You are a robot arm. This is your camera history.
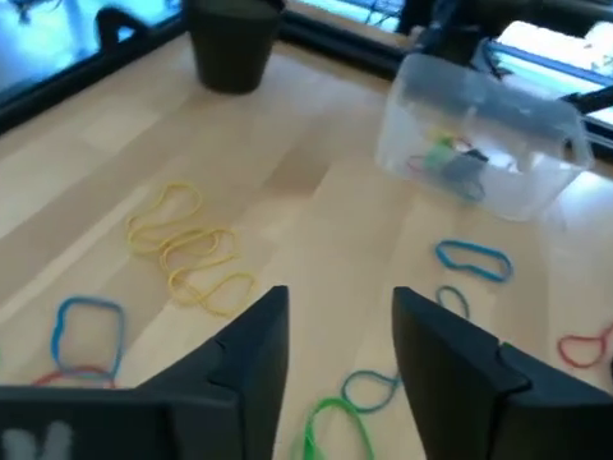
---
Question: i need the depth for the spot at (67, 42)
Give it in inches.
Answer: 85.4 in

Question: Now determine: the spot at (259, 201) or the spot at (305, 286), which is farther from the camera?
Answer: The spot at (259, 201)

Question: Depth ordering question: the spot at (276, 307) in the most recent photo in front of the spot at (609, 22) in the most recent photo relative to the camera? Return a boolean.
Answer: True

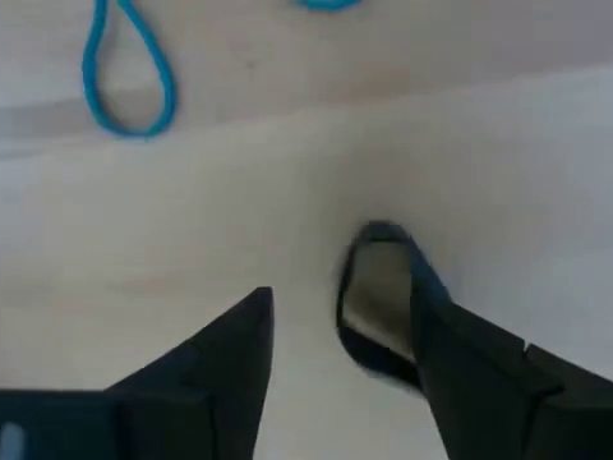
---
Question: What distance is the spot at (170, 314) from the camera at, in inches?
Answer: 5.5 in

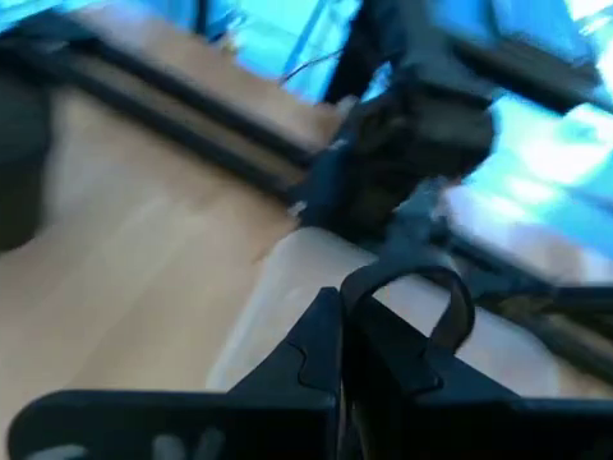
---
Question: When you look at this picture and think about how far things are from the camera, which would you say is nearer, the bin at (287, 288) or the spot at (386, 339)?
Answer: The spot at (386, 339)

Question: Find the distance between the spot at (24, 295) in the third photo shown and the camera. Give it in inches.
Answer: 10.4 in

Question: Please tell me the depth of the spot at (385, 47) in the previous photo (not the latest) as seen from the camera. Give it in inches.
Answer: 4.2 in

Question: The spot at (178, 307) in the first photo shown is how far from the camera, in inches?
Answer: 11.8 in

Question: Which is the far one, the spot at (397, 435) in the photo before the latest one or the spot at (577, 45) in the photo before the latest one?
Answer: The spot at (397, 435) in the photo before the latest one

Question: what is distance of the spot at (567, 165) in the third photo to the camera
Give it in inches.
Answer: 92.4 in

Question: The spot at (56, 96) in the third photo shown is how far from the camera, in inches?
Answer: 10.2 in

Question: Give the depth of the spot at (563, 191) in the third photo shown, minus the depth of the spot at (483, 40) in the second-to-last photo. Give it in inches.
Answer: 81.0 in

